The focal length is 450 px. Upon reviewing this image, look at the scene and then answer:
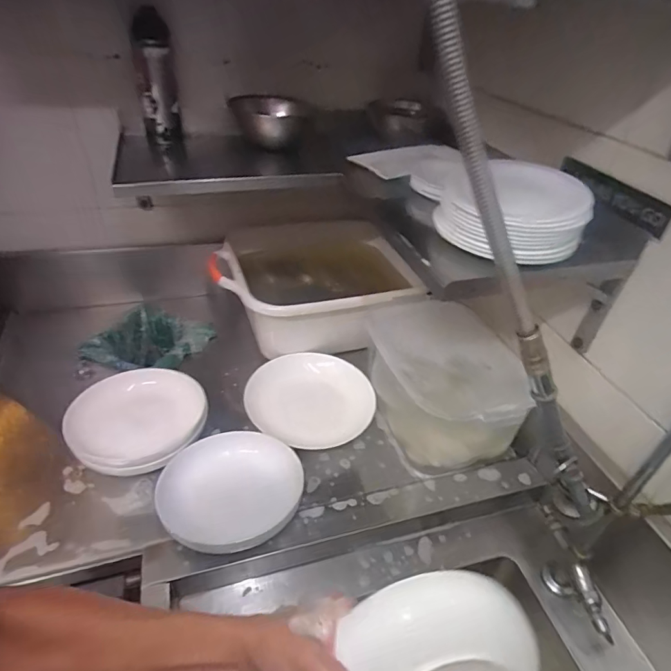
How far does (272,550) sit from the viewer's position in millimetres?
646

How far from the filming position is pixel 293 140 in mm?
890

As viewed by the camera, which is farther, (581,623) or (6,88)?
(6,88)

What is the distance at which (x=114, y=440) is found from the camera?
0.72 meters

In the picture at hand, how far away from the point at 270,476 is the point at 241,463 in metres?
0.05

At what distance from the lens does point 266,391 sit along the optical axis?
34.12 inches

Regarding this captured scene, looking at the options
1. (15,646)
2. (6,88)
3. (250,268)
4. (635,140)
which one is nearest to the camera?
(15,646)

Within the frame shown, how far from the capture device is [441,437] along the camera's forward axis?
788 millimetres

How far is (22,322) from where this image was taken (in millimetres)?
1019

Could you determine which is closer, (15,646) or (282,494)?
(15,646)

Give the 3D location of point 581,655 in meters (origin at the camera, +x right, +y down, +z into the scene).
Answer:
(0.347, 0.450, 0.631)

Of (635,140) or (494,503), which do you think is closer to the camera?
(635,140)

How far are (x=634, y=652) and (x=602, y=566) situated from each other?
0.345 ft

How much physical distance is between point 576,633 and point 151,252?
1047mm

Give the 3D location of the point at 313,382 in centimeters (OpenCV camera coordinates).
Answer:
(-4.3, 9.4, 89.3)

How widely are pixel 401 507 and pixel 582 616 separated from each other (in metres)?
0.30

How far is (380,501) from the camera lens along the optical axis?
727 mm

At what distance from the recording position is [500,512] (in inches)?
30.97

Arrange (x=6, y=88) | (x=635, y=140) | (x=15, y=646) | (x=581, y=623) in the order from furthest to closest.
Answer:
1. (x=6, y=88)
2. (x=581, y=623)
3. (x=635, y=140)
4. (x=15, y=646)

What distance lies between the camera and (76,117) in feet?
2.70

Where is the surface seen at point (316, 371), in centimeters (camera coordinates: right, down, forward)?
(-3.8, 7.3, 90.0)

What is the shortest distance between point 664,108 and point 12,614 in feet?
2.73

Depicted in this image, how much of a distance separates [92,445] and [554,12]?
89.3cm
